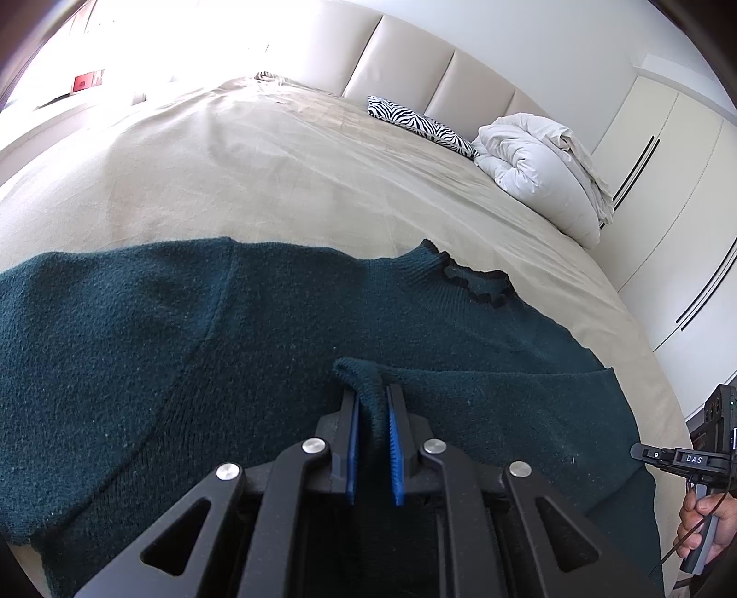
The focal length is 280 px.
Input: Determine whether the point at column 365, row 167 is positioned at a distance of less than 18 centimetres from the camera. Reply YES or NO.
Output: NO
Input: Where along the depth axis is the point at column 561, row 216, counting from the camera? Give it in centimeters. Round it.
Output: 85 centimetres
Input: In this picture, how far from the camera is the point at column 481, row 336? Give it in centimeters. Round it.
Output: 18 centimetres
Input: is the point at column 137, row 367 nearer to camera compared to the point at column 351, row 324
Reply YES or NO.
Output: YES
